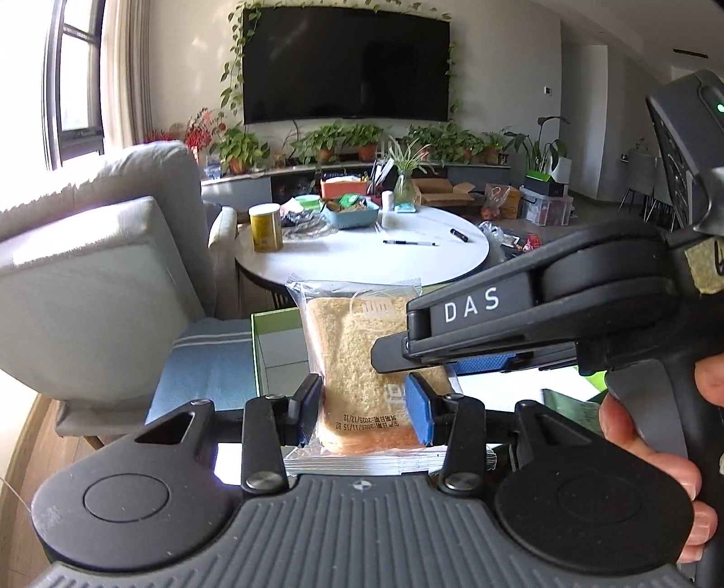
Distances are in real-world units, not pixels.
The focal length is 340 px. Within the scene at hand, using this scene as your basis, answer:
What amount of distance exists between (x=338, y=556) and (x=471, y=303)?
6.3 cm

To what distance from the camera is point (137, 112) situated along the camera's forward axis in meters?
1.50

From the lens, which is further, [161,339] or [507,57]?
[507,57]

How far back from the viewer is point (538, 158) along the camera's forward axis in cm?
253.9

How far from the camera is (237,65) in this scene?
171.6 centimetres

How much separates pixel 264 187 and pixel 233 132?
0.43m

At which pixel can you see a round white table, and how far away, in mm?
(362,258), 799 mm

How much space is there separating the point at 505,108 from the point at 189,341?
121.54 inches

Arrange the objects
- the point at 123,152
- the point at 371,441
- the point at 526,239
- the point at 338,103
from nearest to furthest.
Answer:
the point at 371,441 < the point at 123,152 < the point at 526,239 < the point at 338,103

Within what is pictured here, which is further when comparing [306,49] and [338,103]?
[338,103]

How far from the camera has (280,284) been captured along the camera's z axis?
699 mm

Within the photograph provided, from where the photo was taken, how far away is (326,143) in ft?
6.70

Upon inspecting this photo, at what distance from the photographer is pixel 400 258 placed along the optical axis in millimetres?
796

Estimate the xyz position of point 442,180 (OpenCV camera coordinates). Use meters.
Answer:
(0.599, -0.918, 2.361)

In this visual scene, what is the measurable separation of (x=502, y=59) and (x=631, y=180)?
241.3 centimetres

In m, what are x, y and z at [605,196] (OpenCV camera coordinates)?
(3.090, -1.359, 3.325)

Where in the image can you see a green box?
(255,343)

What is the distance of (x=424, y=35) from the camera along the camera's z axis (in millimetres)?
1917

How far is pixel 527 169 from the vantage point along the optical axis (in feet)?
8.60

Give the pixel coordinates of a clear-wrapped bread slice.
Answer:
(357,362)
